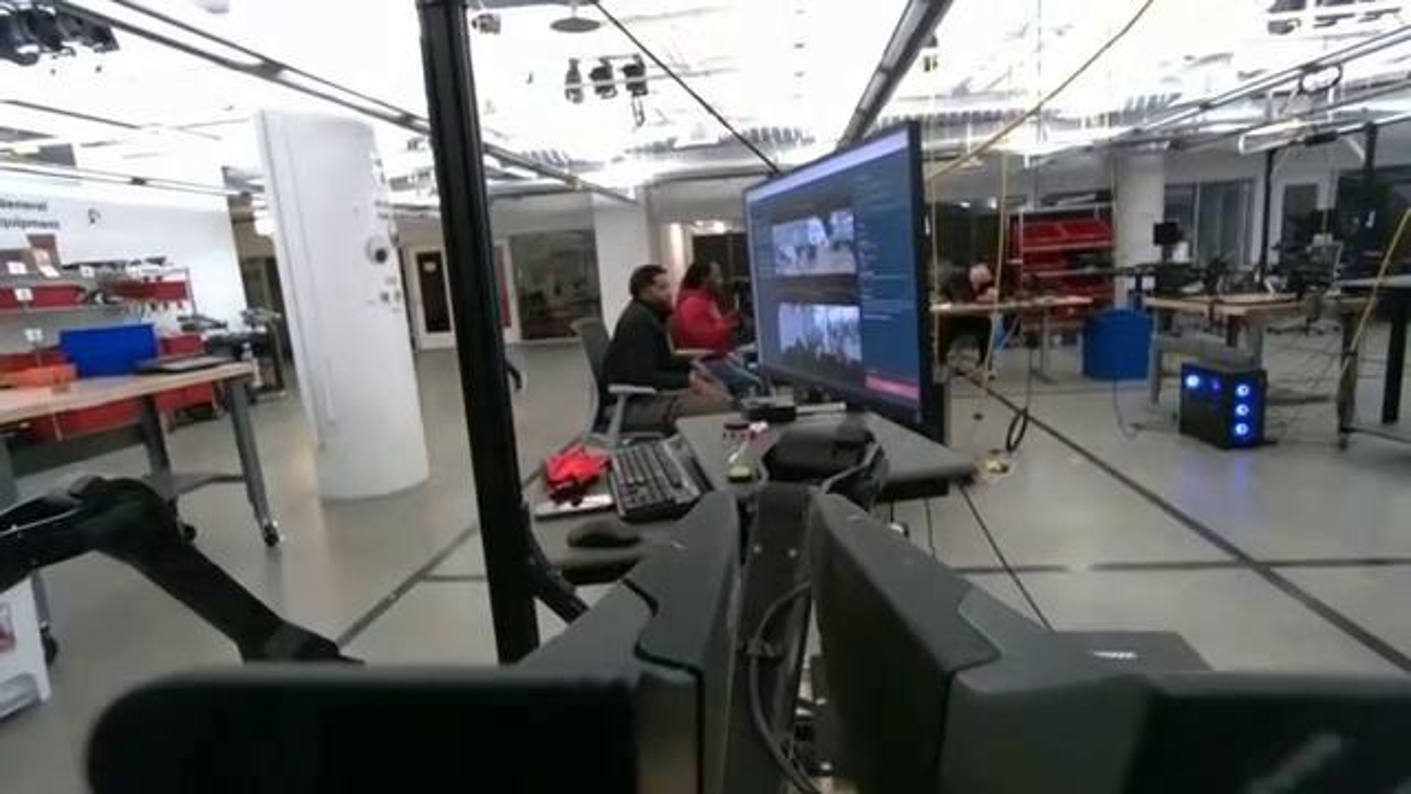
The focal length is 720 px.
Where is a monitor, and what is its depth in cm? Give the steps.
Location: (834, 217)
Edge pixels: (830, 155), (851, 401)
Size in the image = sqrt((851 - 830)^2 + (401 - 155)^2) = 247 px
Actual size ≈ 41.6 cm
Distance = focal length * actual size / size in the image = 720 * 41.6 / 247 = 121.3 cm
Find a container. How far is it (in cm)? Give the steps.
Location: (1114, 329)
Edge pixels: (1117, 309), (1117, 380)
Size in the image = 380 - 309 = 71 px
Actual size ≈ 61.0 cm
Distance = focal length * actual size / size in the image = 720 * 61.0 / 71 = 618.6 cm
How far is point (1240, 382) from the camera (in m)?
4.60
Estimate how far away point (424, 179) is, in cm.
506.4
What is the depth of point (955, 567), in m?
3.21
